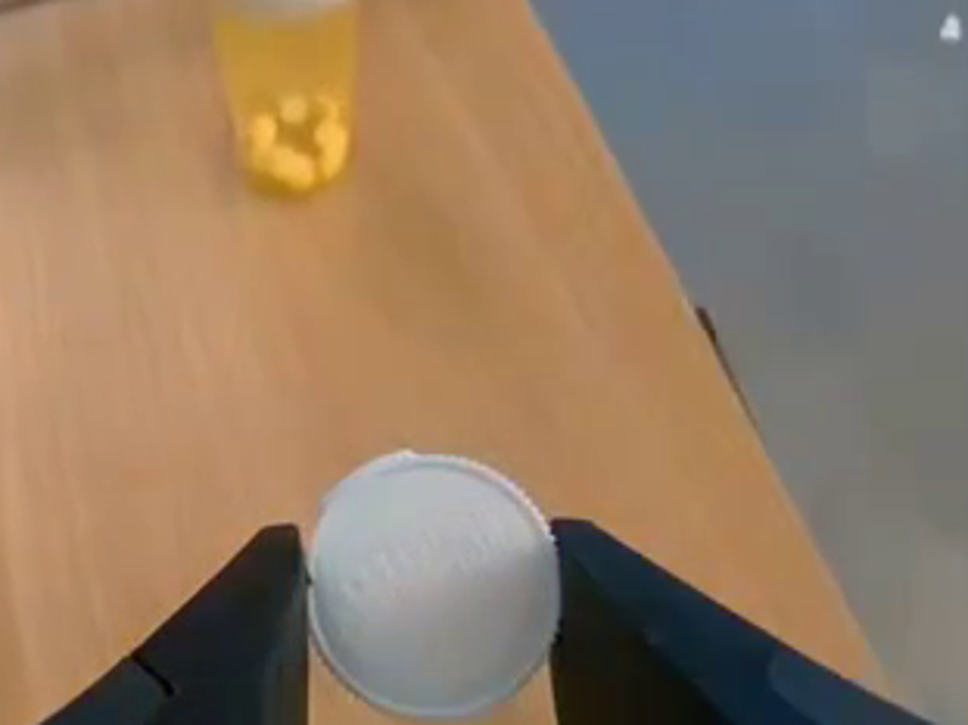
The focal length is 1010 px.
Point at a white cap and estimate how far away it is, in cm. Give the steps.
Position in the image: (431, 564)
Edge pixels: (434, 455), (434, 717)
Apparent size = 717 - 455 = 262 px
True size: about 2.5 cm
Distance from the camera = focal length * true size / apparent size = 1010 * 2.5 / 262 = 9.6 cm
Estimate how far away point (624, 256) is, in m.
0.195
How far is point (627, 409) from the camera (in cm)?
18.6
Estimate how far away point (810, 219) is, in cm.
132.2
